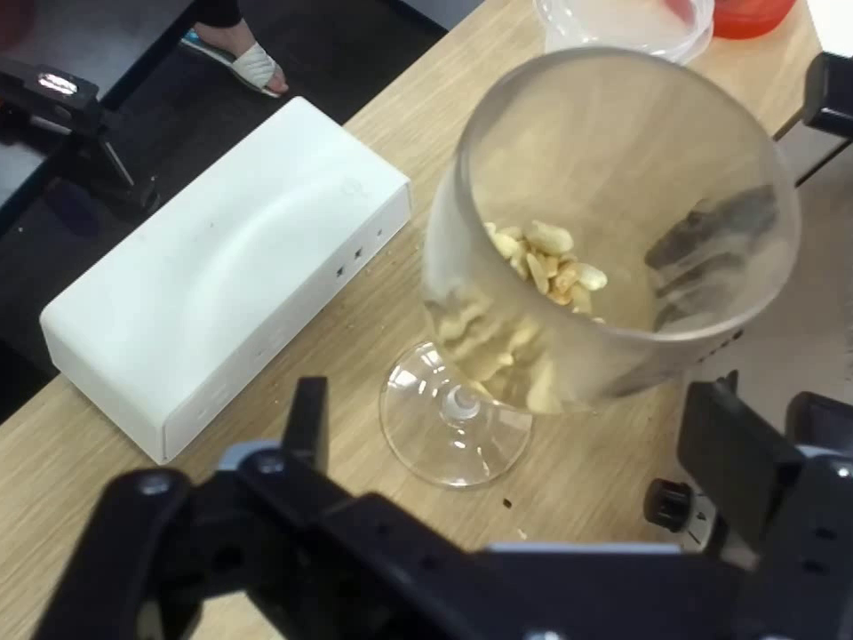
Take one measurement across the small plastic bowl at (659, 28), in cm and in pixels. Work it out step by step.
Physical span ≈ 10.3 cm
Edge pixels: (546, 32), (712, 32)
Span in pixels = 712 − 546 = 166 px
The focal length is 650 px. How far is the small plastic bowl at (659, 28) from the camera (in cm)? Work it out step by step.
Depth = focal length × physical span ÷ span in pixels = 650 × 10.3 ÷ 166 = 40.3 cm
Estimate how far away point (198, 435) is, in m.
0.316
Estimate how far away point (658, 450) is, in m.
0.340
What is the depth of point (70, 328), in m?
0.276
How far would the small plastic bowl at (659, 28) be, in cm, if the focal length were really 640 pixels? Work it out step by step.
Depth = focal length × physical span ÷ span in pixels = 640 × 10.3 ÷ 166 = 39.7 cm
